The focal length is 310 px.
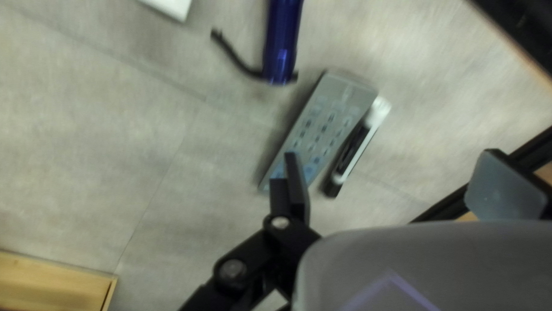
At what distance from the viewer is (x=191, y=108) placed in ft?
0.899

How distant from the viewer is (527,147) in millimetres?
310

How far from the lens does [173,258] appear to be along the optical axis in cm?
44.5

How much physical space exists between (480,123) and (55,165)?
0.423 m

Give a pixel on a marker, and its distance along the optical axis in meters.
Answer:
(358,144), 0.287 meters

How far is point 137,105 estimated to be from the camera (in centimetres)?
27.1

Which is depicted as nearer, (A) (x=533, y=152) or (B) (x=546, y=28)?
(B) (x=546, y=28)

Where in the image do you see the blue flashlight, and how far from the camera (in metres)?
[282,40], 0.218 metres

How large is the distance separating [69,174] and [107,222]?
86mm

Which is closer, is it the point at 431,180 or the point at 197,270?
the point at 431,180

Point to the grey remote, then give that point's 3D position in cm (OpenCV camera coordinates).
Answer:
(327,117), at (4.6, -3.4, 26.5)

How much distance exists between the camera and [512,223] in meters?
0.084

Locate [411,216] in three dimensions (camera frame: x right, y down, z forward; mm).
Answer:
(173, 74, 390)

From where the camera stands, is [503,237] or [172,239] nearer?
[503,237]

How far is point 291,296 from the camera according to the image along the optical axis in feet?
0.348

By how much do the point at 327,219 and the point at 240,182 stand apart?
0.414 ft

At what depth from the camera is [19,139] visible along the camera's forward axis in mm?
295

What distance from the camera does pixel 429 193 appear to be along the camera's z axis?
14.16 inches

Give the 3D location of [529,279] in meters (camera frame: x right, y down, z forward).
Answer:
(0.056, 0.027, 0.067)

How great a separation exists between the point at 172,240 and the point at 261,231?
1.132ft
